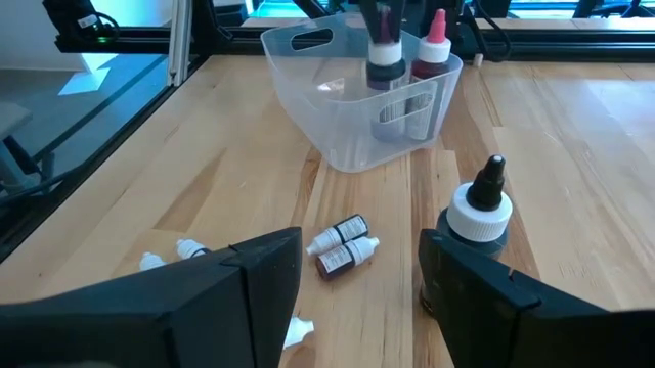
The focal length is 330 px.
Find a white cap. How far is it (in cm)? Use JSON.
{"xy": [478, 225], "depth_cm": 15.4}
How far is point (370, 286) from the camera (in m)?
0.231
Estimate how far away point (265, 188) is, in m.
0.307
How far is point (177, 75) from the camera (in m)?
0.470
